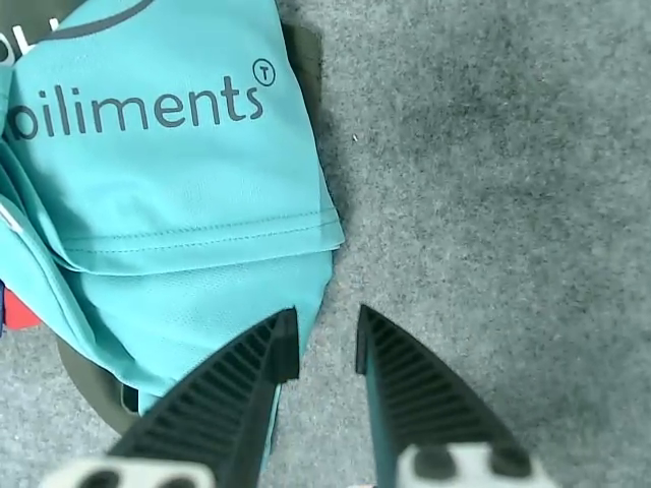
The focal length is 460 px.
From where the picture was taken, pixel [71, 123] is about 7.1 inches away.
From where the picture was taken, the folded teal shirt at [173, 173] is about 7.4 inches away.
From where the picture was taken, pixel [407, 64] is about 9.2 inches away.
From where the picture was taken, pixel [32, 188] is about 7.1 inches away.
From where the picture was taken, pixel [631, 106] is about 8.9 inches away.
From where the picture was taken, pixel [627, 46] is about 8.8 inches away.
